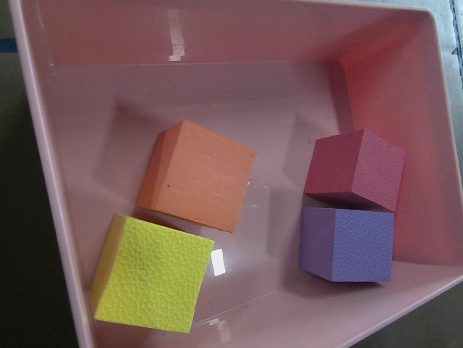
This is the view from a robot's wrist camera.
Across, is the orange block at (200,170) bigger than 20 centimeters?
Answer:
No.
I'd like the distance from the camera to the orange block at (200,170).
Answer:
Approximately 22.8 centimeters.
